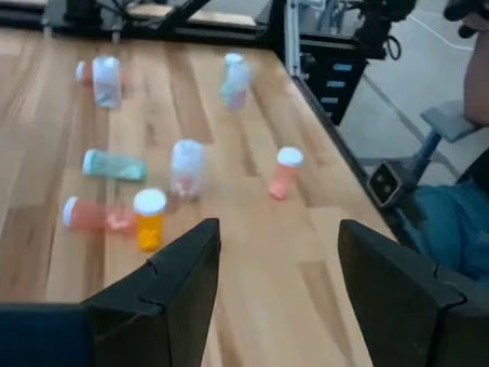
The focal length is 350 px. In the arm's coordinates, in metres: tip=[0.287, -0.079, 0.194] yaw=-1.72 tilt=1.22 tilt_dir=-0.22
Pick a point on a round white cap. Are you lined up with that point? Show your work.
Round white cap: at (70, 203)
Spot straight below the gripper: below the picture
Gap right in the picture ≈ -0.150 m
Gap up in the picture ≈ 0.157 m
Picture right, in the arm's axes = (cos(yaw), sin(yaw)) = (cos(-1.72), sin(-1.72)) = (-0.149, -0.989)
Picture up, in the arm's axes = (-sin(yaw), cos(yaw)) = (0.989, -0.149)
Move = gap right × picture right + gap up × picture up = -0.150 × (-0.149, -0.989) + 0.157 × (0.989, -0.149) = (0.178, 0.125) m
New position = tip + move = (0.287, -0.079) + (0.178, 0.125) = (0.465, 0.046) m
Length of the move = √(0.178² + 0.125²) = 0.218 m
Lined up (within 0.02 m)? 0.218 ≥ 0.02, so no
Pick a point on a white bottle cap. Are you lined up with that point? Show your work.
White bottle cap: at (149, 199)
Spot straight below the gripper: below the picture
Gap right in the picture ≈ -0.073 m
Gap up in the picture ≈ 0.138 m
Picture right, in the arm's axes = (cos(yaw), sin(yaw)) = (cos(-1.72), sin(-1.72)) = (-0.149, -0.989)
Picture up, in the arm's axes = (-sin(yaw), cos(yaw)) = (0.989, -0.149)
Move = gap right × picture right + gap up × picture up = -0.073 × (-0.149, -0.989) + 0.138 × (0.989, -0.149) = (0.147, 0.052) m
New position = tip + move = (0.287, -0.079) + (0.147, 0.052) = (0.434, -0.027) m
Length of the move = √(0.147² + 0.052²) = 0.156 m
Lined up (within 0.02 m)? 0.156 ≥ 0.02, so no
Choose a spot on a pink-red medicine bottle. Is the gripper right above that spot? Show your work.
Pink-red medicine bottle: at (290, 157)
Spot straight below the gripper: below the picture
Gap right in the picture ≈ 0.055 m
Gap up in the picture ≈ 0.225 m
Picture right, in the arm's axes = (cos(yaw), sin(yaw)) = (cos(-1.72), sin(-1.72)) = (-0.149, -0.989)
Picture up, in the arm's axes = (-sin(yaw), cos(yaw)) = (0.989, -0.149)
Move = gap right × picture right + gap up × picture up = 0.055 × (-0.149, -0.989) + 0.225 × (0.989, -0.149) = (0.214, -0.088) m
New position = tip + move = (0.287, -0.079) + (0.214, -0.088) = (0.501, -0.167) m
Length of the move = √(0.214² + (-0.088)²) = 0.231 m
Lined up (within 0.02 m)? 0.231 ≥ 0.02, so no
